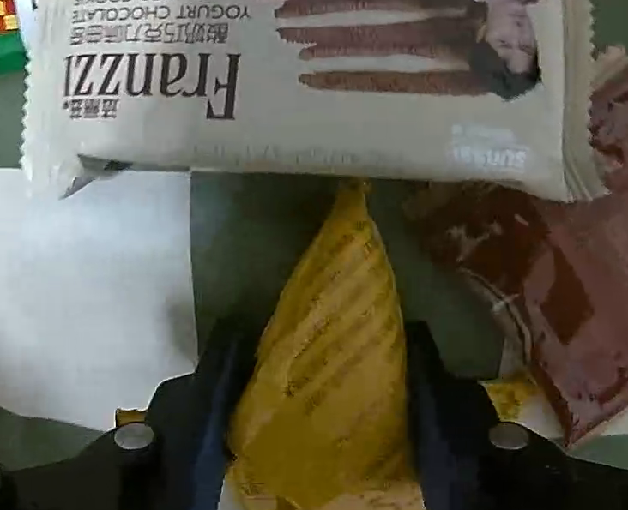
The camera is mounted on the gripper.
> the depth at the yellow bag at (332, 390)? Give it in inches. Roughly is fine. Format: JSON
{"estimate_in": 4}
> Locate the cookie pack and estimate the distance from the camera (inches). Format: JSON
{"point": [315, 30], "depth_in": 3}
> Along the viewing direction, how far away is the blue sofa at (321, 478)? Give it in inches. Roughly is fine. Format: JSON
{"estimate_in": null}
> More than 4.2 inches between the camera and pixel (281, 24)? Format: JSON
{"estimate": false}
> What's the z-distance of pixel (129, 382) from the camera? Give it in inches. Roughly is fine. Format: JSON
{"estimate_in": 5}
